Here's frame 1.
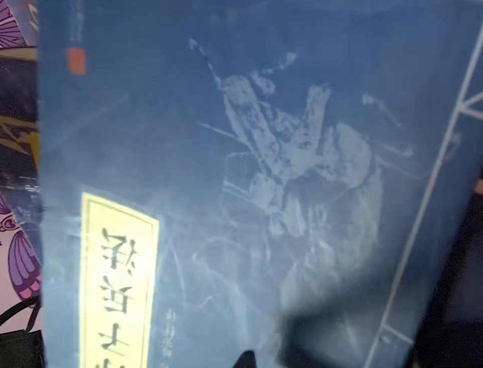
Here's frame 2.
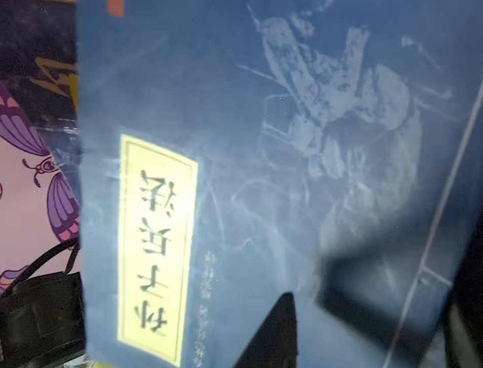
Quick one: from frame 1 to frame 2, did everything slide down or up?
up
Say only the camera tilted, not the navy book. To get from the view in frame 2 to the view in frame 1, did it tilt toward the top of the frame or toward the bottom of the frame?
toward the top of the frame
